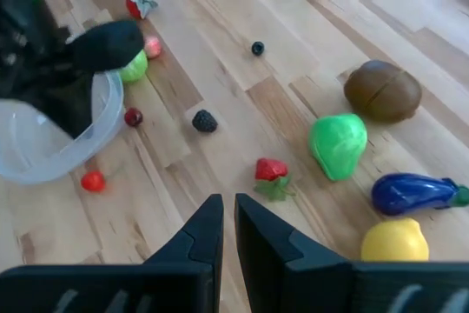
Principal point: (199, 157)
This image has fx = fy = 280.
From the gripper's fingertips, what is the position of the dark berry, in mm? Axes: x right, y up, z backward.
Answer:
(-9, 59, -196)
Using the camera's axis convention (x right, y up, z backward), give the vector in mm that goes from the gripper's fingertips to the lemon.
Answer:
(138, -46, -108)
